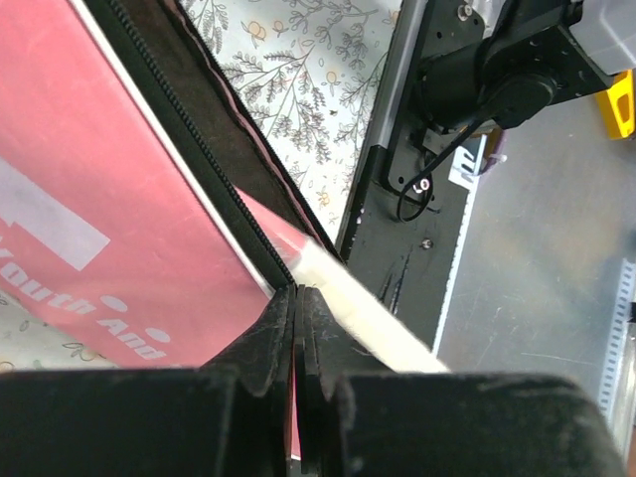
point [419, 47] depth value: 37.5cm.
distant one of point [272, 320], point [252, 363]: Point [272, 320].
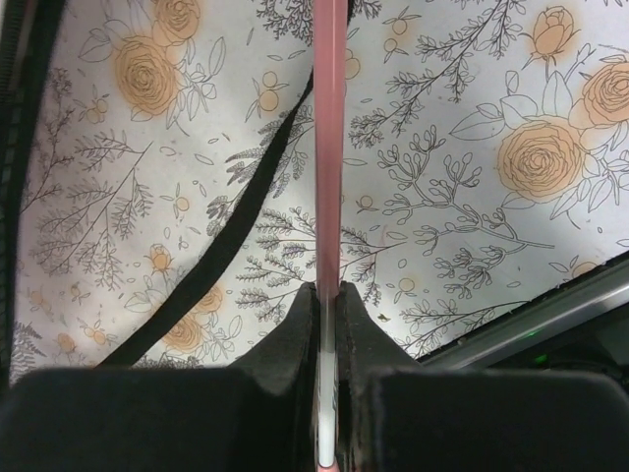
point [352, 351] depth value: 8.7cm.
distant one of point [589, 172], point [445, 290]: Point [445, 290].
